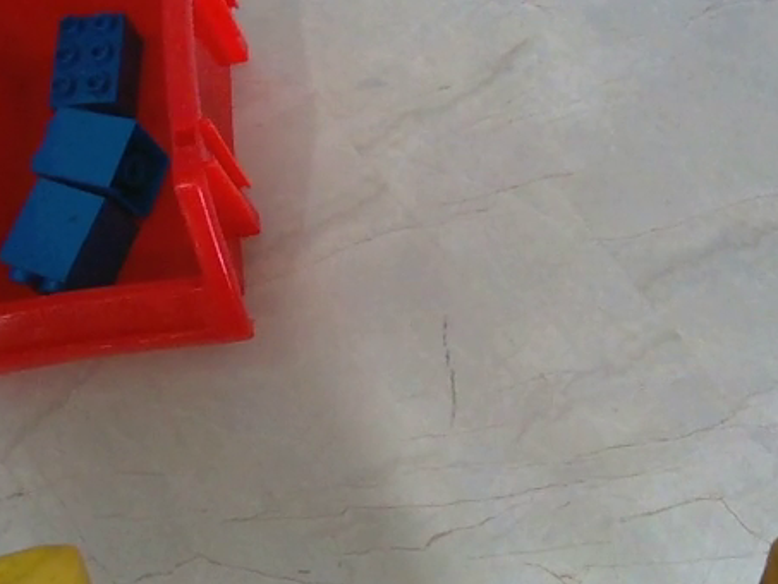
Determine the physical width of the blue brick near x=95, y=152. Around 33 mm across.
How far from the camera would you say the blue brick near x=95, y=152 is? It's 275 mm away.
